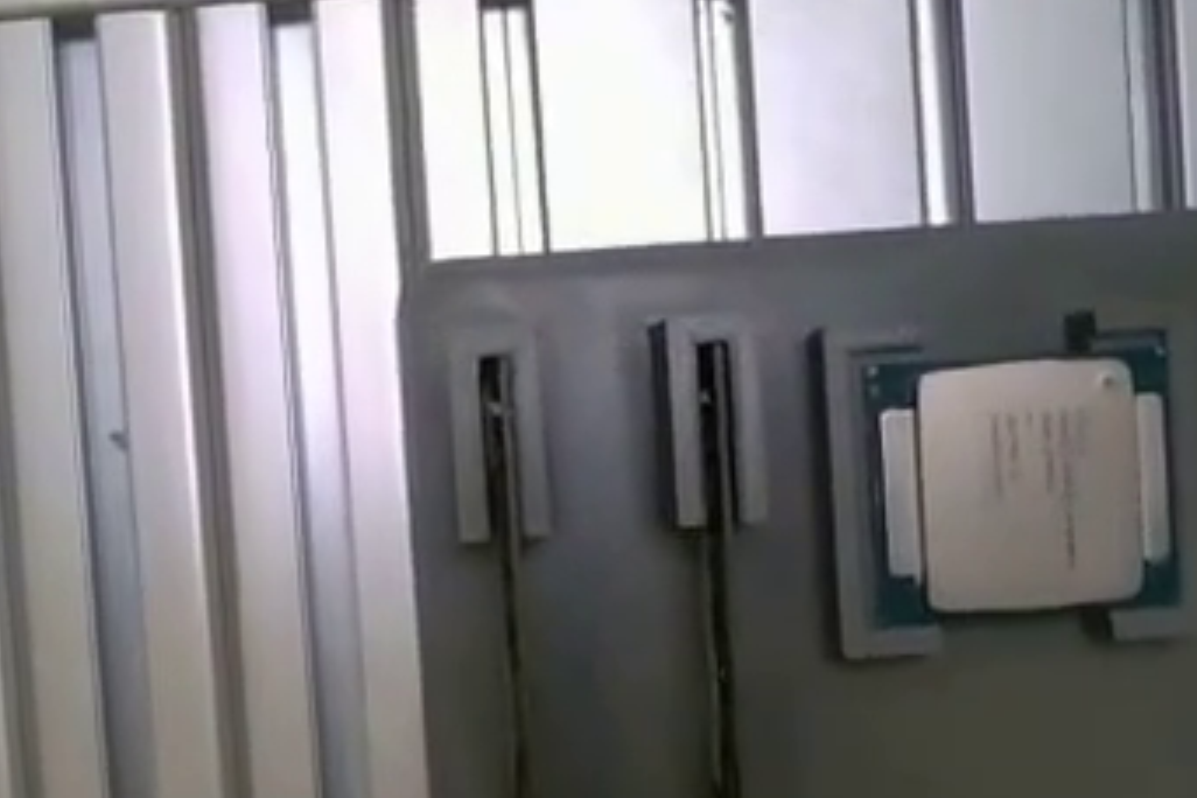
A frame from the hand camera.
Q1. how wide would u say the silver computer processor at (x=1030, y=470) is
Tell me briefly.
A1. Around 1.5 inches across.

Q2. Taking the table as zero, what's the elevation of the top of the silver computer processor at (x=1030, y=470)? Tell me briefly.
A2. It reaches 0.9 inches.

